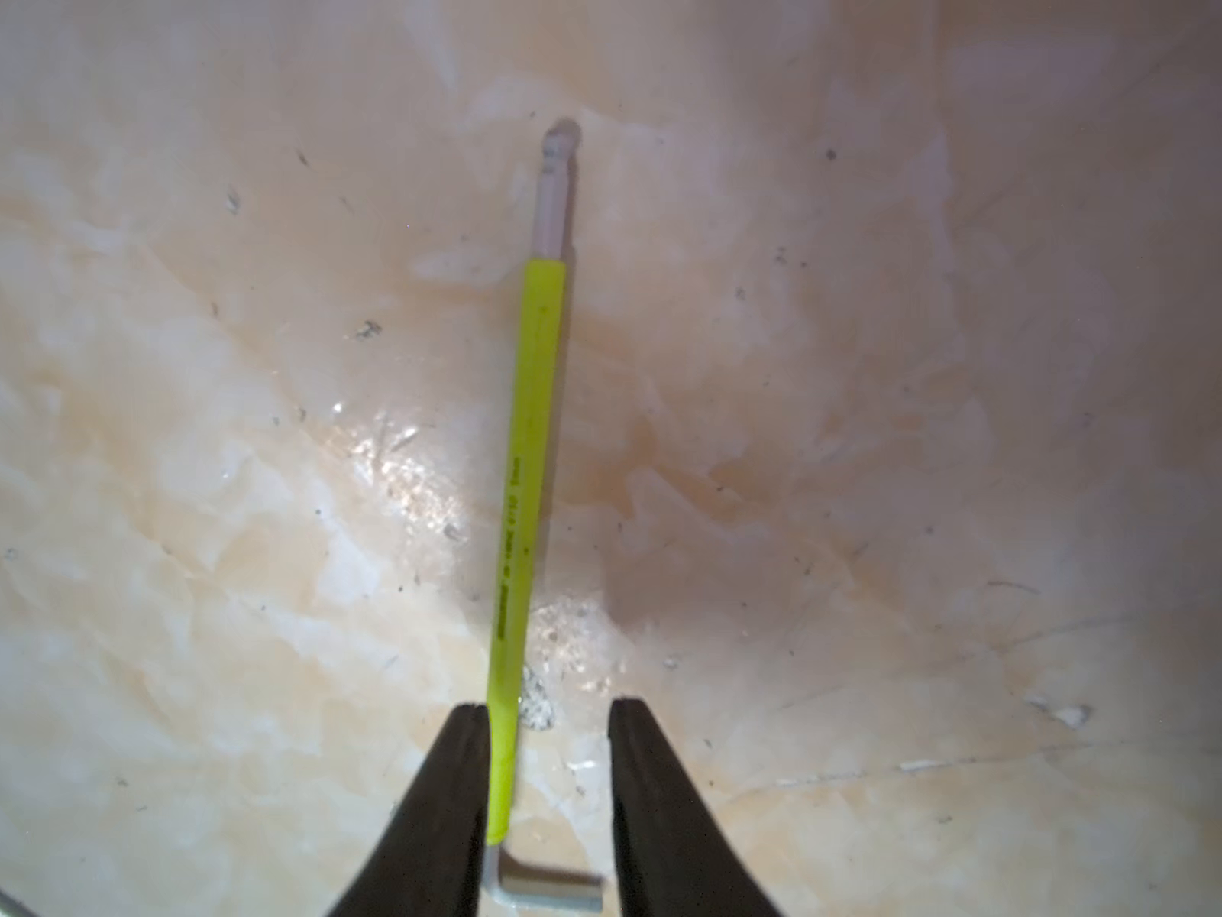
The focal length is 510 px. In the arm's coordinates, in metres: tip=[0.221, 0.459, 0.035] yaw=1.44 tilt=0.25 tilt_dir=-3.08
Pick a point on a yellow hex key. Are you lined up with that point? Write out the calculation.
Yellow hex key: pixel (531, 477)
Going straight down, the gripper lands at: (564, 677)
Offset right in the image: about -0.008 m
Offset up in the image: about 0.044 m
Image right, in the arm's axes = (cos(yaw), sin(yaw)) = (cos(1.44), sin(1.44)) = (0.130, 0.991)
Image up, in the arm's axes = (-sin(yaw), cos(yaw)) = (-0.991, 0.130)
Move = offset right * image right + offset up * image up = -0.008 * (0.130, 0.991) + 0.044 * (-0.991, 0.130) = (-0.045, -0.002) m
New position = tip + move = (0.221, 0.459) + (-0.045, -0.002) = (0.176, 0.457) m
Length of the move = sqrt((-0.045)^2 + (-0.002)^2) = 0.045 m
Lined up (within 0.02 m)? 0.045 >= 0.02, so no
